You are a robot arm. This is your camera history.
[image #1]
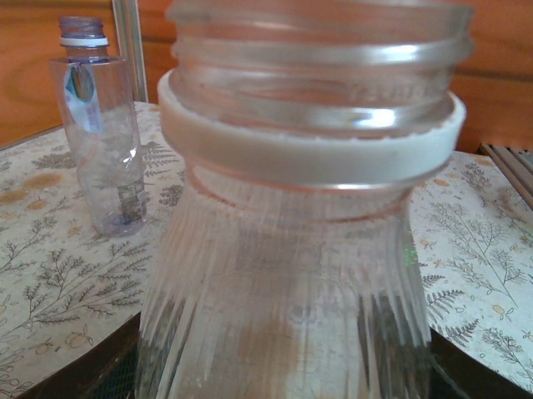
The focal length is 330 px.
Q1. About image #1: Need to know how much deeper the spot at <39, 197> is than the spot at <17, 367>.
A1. 16.1cm.

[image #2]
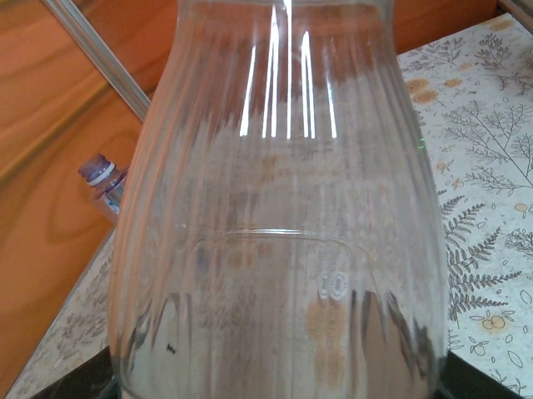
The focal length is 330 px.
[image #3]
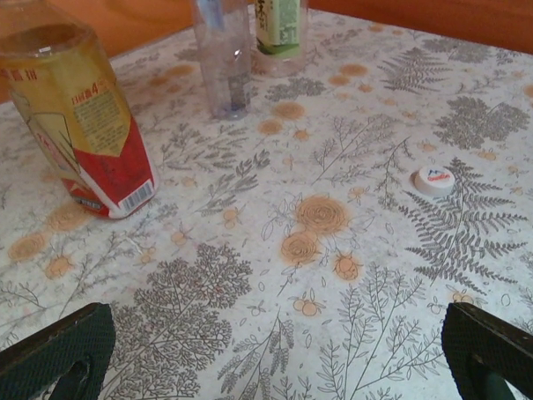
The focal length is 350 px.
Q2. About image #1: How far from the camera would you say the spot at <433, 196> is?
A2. 42.1cm.

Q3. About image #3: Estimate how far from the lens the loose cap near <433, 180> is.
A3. 30.2cm.

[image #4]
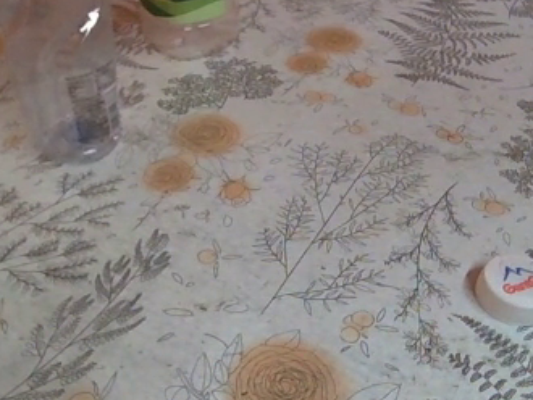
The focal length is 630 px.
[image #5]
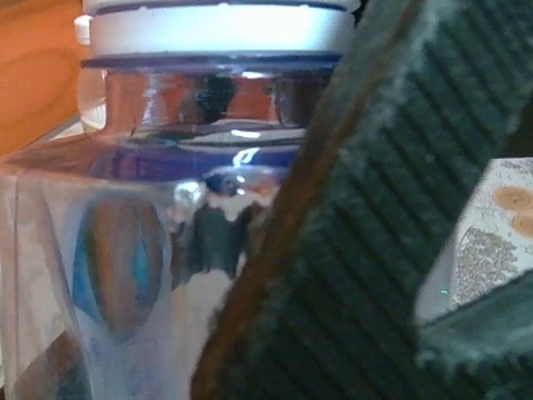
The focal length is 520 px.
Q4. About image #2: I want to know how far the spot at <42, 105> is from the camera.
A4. 59.6cm.

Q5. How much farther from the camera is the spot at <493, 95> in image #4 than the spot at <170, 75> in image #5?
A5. 34.1cm.

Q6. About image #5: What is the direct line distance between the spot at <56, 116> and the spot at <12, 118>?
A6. 8.1cm.

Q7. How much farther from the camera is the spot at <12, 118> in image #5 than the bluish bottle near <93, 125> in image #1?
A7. 42.1cm.

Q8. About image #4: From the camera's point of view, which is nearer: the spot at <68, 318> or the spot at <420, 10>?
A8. The spot at <68, 318>.

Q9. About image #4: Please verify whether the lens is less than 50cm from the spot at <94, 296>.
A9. Yes.

